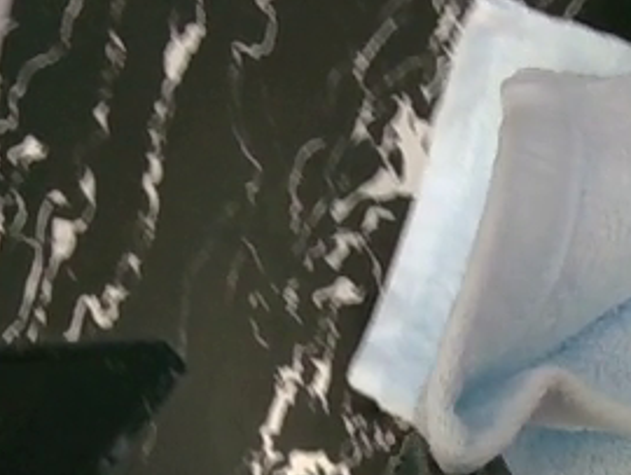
The spot at pixel (241, 368) farther than the spot at pixel (136, 415) by? (in meters)
=> 0.196
From the viewpoint of this shot, is the spot at pixel (349, 267) under 0.2 metres away?
=> No.
What's the distance from my viewpoint to the spot at pixel (337, 113)? (in meters)
=> 0.398
Tell me the distance between the spot at pixel (136, 415) and the spot at pixel (319, 141). (in meters)
=> 0.203
Roughly how far is the spot at pixel (129, 132) from the spot at pixel (337, 113) in the actual scene? (in meters)
=> 0.112
